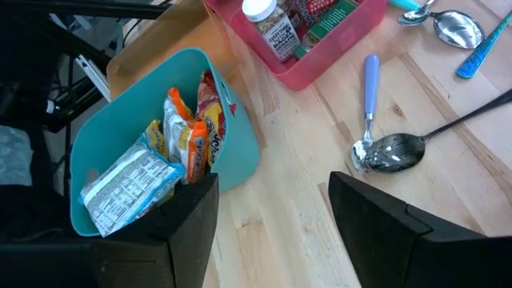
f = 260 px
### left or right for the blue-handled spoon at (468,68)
My answer: right.

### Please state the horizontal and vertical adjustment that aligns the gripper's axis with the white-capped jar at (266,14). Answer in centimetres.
To center the white-capped jar at (266,14) on the tool axis, the gripper moves 0.3 cm right and 9.1 cm up.

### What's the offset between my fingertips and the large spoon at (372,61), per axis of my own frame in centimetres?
Move the gripper 14.5 cm right, 3.6 cm up and 26.4 cm forward.

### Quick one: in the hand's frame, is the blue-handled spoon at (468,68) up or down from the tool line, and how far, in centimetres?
The up/down move of the end effector in its own frame that lines it up with the blue-handled spoon at (468,68) is 3.2 cm up.

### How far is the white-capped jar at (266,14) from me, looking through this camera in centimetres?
About 32.5 cm from the camera.

